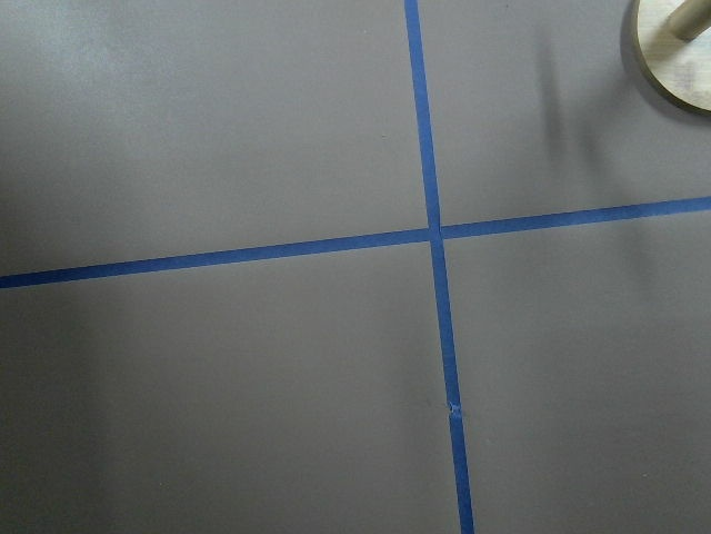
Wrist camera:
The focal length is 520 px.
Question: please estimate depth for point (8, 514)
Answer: around 16.4 inches

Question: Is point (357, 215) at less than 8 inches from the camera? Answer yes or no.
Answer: no

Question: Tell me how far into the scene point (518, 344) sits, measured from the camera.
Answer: around 15.1 inches

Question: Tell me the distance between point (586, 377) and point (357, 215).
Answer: around 8.2 inches

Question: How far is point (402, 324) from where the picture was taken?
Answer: around 15.4 inches

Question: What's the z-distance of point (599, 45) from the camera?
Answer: around 14.8 inches

